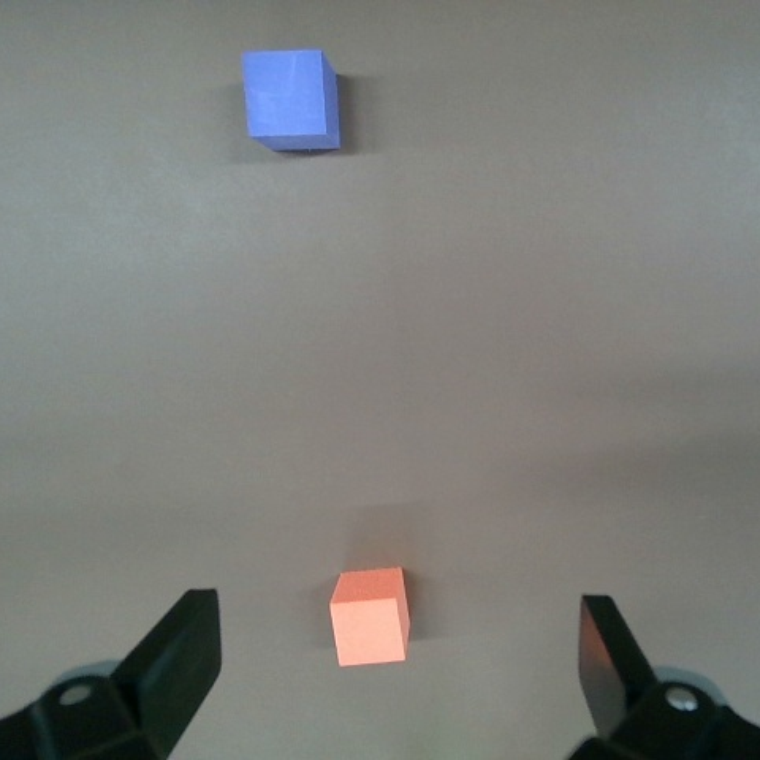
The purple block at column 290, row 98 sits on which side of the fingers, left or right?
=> For the purple block at column 290, row 98, it's left.
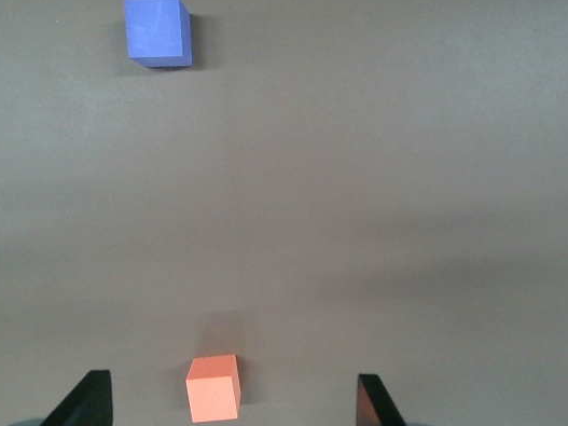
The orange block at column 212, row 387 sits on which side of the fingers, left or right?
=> For the orange block at column 212, row 387, it's left.
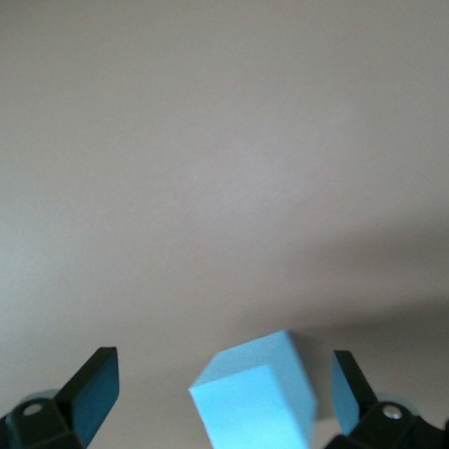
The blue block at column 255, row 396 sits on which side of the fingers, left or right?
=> For the blue block at column 255, row 396, it's right.
